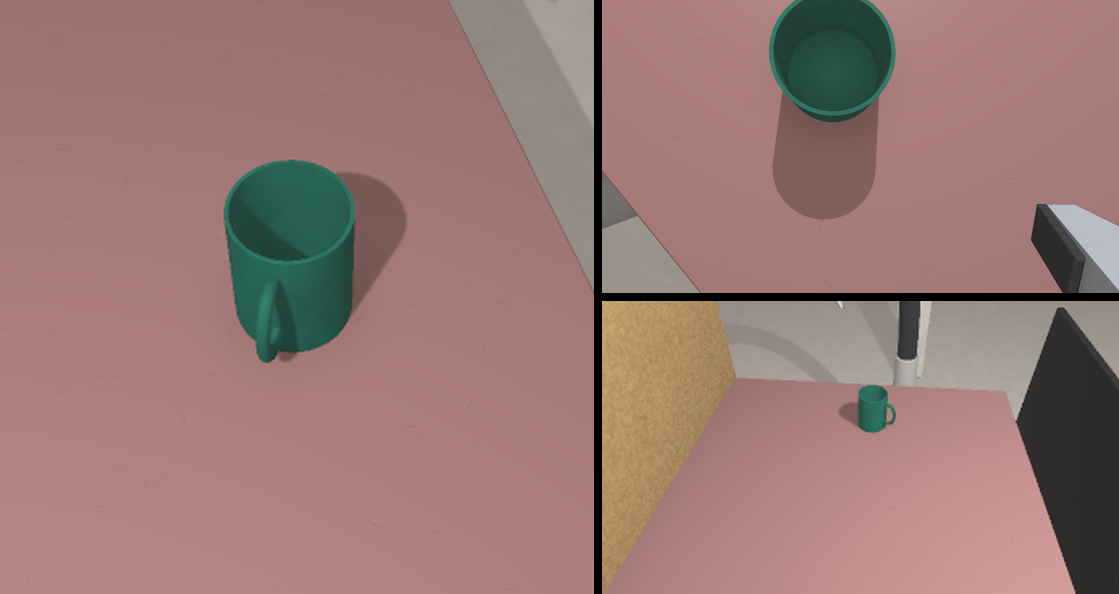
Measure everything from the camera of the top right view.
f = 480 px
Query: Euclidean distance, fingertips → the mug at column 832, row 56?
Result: Approximately 36.0 cm.
